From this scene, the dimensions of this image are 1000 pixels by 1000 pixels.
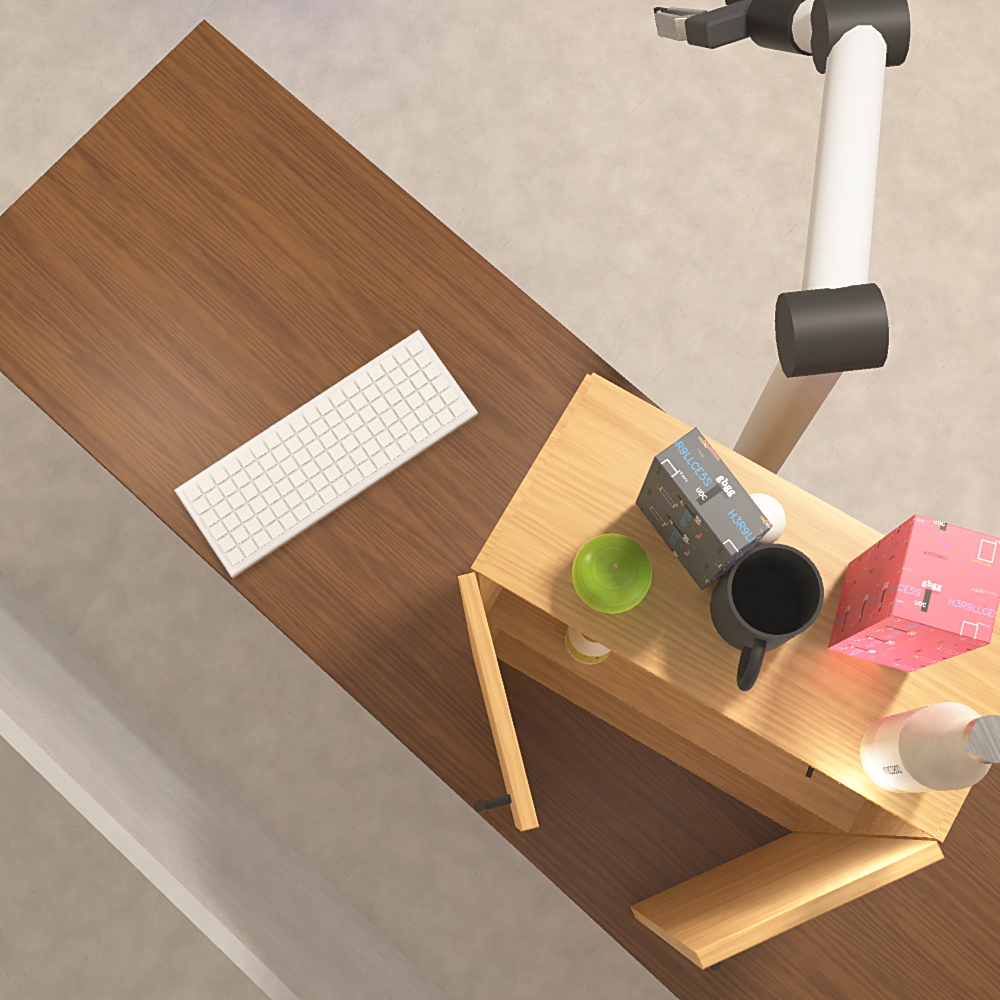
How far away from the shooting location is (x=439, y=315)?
1853 millimetres

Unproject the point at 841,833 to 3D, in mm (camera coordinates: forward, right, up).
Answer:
(1458, 336, -329)

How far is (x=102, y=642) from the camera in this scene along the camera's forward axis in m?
2.643

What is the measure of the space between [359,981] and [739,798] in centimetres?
59.5

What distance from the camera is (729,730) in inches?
57.00

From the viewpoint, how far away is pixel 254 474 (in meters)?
1.793

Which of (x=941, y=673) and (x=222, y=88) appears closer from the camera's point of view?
(x=941, y=673)

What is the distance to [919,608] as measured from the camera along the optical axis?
980 mm

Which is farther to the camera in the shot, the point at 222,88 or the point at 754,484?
the point at 222,88

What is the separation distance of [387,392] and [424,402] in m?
0.047

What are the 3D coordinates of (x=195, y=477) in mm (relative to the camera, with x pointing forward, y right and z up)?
(1796, -369, 27)

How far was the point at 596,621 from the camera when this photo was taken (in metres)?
1.177

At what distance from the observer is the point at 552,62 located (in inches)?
113.28

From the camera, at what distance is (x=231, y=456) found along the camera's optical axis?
1.801 m

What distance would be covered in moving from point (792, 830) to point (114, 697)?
1.212 metres

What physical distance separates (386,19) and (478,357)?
51.89 inches

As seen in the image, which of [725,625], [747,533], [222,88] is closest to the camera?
[747,533]
